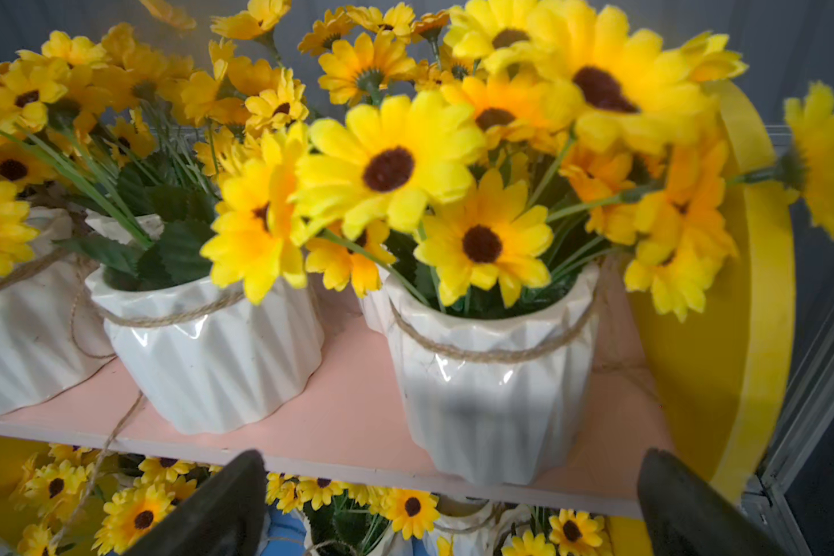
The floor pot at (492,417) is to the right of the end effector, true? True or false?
True
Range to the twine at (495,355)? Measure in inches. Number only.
5.2
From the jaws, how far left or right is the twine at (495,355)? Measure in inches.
right by 0.5
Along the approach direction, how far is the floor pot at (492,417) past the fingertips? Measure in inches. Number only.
1.6
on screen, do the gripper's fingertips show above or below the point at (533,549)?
Above
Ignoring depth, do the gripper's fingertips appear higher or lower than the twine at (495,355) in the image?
Lower
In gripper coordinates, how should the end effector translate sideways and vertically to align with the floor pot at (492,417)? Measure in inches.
right by 0.4, down by 1.1
